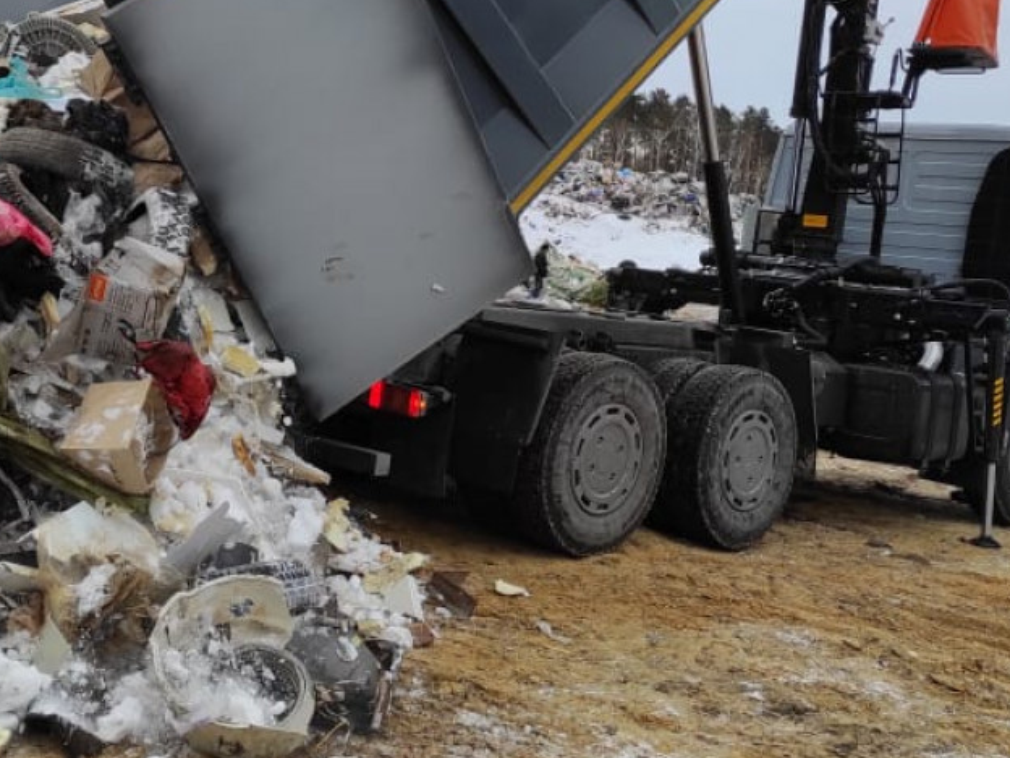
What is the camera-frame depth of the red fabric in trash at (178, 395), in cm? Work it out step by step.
Edge pixels: (139, 343), (193, 437)
Actual span parallel to the image plane: about 33.5 cm
Span in pixels = sqrt((193 - 139)^2 + (437 - 343)^2) = 108 px
Focal length: about 1250 px
Distance = focal length * actual span / span in pixels = 1250 * 33.5 / 108 = 387.7 cm
